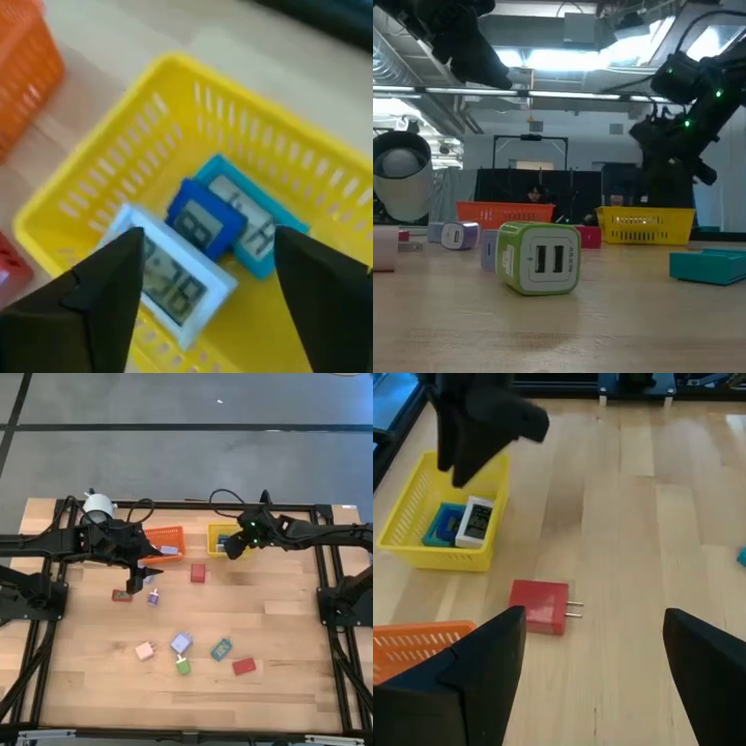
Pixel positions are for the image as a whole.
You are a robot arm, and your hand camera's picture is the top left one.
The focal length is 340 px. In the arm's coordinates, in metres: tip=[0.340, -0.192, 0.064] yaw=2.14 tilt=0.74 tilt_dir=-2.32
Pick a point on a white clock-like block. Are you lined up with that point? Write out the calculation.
White clock-like block: pixel (162, 275)
Spot straight below the gripper: (232, 267)
Gap right in the image ≈ -0.030 m
Gap up in the image ≈ -0.006 m
Image right, in the arm's axes = (cos(yaw), sin(yaw)) = (cos(2.14), sin(2.14)) = (-0.539, 0.842)
Image up, in the arm's axes = (-sin(yaw), cos(yaw)) = (-0.842, -0.539)
Move = gap right · image right + gap up · image up = -0.030 · (-0.539, 0.842) + (-0.006) · (-0.842, -0.539) = (0.021, -0.022) m
New position = tip + move = (0.340, -0.192) + (0.021, -0.022) = (0.361, -0.214) m
Length of the move = √(0.021² + (-0.022)²) = 0.030 m
Lined up (within 0.02 m)? 0.030 ≥ 0.02, so no
